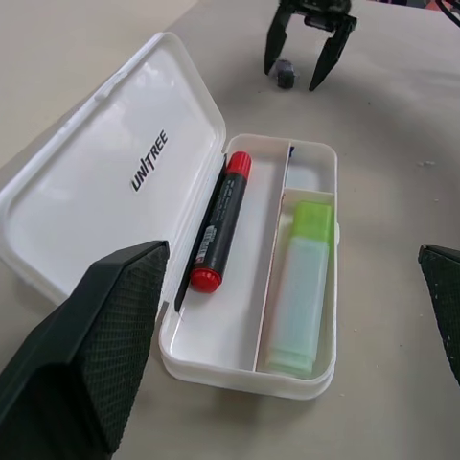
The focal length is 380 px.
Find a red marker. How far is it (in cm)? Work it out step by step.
Pixel: (219, 223)
Opposite edges: (208, 218), (235, 225)
Apparent size = sqrt((235 - 208)**2 + (225 - 218)**2) = 28 px
Physical size ~ 1.7 cm
Depth = focal length * physical size / apparent size = 380 * 1.7 / 28 = 23.1 cm
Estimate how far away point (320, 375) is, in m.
0.178
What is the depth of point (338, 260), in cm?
23.7
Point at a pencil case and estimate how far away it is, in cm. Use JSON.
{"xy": [117, 183], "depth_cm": 18.2}
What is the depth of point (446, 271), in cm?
9.0
